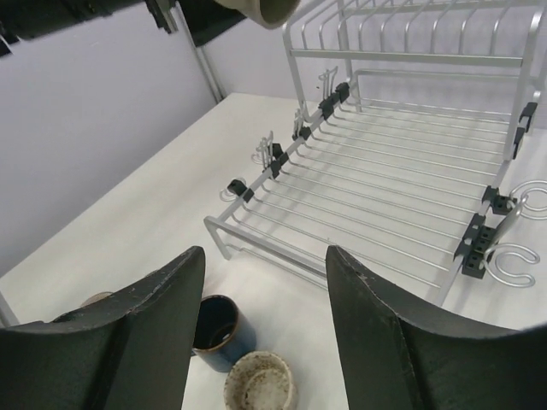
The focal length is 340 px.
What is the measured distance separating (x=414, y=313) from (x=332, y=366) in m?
0.322

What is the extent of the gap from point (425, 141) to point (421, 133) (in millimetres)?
25

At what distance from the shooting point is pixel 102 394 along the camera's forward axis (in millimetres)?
63

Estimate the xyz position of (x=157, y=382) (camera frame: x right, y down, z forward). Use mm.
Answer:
(-30, 46, 87)

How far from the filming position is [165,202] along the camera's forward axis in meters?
0.662

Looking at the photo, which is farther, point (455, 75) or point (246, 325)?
point (455, 75)

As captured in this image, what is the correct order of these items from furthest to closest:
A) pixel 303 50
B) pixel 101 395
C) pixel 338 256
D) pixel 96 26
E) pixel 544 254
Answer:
pixel 96 26 > pixel 303 50 > pixel 544 254 > pixel 338 256 > pixel 101 395

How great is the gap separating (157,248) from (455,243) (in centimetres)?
45.7

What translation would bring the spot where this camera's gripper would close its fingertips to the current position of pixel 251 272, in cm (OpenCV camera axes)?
(-2.8, 7.3, 33.5)

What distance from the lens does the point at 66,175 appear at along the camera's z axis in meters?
0.730

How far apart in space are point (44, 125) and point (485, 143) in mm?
820

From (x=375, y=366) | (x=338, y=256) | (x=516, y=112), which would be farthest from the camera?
(x=516, y=112)

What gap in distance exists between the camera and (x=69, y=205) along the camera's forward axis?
0.752m

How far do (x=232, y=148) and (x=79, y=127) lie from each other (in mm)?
335

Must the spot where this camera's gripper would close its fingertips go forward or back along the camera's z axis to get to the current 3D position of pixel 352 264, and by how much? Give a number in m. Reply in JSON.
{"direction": "back", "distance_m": 0.031}

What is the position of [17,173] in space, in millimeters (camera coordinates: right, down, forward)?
(-512, -68, 662)

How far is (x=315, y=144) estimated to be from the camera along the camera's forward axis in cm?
65.8

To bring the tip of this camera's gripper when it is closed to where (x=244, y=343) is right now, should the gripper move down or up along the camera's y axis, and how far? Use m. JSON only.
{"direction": "down", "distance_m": 0.126}

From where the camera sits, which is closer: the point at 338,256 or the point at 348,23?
the point at 338,256

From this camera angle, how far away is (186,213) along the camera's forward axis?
0.619m

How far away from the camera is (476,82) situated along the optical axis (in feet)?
1.760

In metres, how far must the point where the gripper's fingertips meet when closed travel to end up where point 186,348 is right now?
0.051

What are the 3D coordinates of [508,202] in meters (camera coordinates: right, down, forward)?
(0.260, -0.006, 0.367)

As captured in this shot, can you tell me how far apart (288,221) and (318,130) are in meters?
0.249

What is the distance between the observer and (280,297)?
0.440 m

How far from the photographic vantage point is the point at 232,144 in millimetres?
744

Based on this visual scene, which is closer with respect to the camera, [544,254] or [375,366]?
[375,366]
